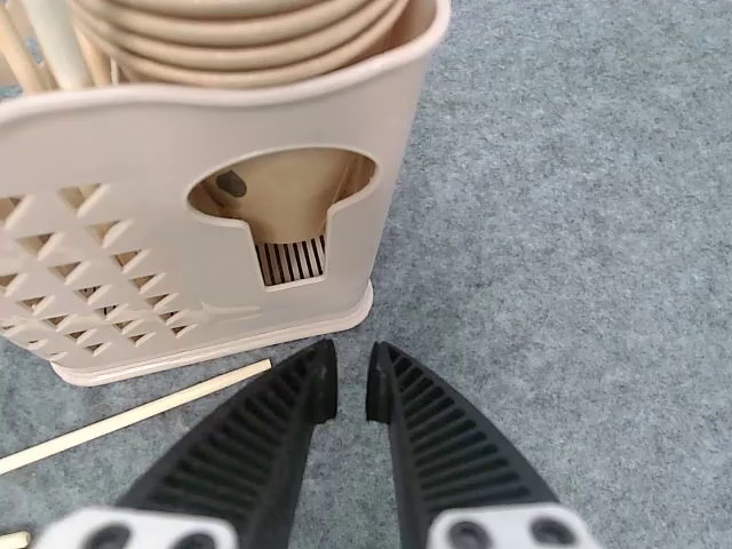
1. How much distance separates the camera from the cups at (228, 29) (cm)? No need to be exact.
10 cm.
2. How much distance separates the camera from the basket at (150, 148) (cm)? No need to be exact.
11 cm.
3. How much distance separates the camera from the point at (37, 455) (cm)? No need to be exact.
21 cm.
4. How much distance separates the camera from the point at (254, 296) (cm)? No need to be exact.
19 cm.
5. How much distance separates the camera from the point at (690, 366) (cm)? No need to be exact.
25 cm.
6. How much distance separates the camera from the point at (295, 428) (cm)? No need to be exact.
11 cm.
